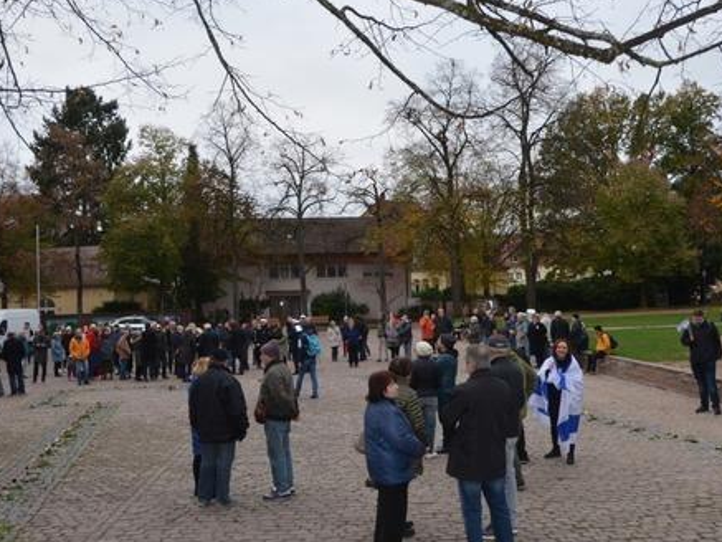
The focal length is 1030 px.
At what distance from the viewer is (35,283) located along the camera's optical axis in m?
68.6

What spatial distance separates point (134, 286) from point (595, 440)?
54.7m

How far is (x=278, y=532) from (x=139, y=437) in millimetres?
7726

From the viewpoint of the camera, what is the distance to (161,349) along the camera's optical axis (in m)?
30.1

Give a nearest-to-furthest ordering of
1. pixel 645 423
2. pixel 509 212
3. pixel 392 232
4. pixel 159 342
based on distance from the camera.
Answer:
pixel 645 423
pixel 159 342
pixel 509 212
pixel 392 232

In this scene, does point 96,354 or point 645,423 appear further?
point 96,354

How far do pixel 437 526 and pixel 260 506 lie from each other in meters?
2.09

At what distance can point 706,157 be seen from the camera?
2722 centimetres

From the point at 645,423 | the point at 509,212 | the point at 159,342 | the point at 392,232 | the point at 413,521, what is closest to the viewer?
the point at 413,521

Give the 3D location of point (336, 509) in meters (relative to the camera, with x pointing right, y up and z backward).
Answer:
(-0.25, -2.40, -10.24)

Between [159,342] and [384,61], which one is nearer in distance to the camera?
[384,61]

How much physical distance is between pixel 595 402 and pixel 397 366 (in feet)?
37.3

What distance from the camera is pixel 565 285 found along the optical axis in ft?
213

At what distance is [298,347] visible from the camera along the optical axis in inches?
934

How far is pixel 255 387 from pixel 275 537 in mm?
16616

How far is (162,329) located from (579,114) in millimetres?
15782

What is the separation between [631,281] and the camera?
62.1 metres

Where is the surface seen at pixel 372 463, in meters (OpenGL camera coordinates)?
(0.09, -1.57, -8.33)

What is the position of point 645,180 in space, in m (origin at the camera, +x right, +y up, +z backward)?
(16.73, 5.30, -61.05)

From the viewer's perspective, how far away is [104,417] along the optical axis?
19380 millimetres

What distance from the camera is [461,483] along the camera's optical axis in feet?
25.3

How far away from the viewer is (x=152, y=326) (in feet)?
97.6
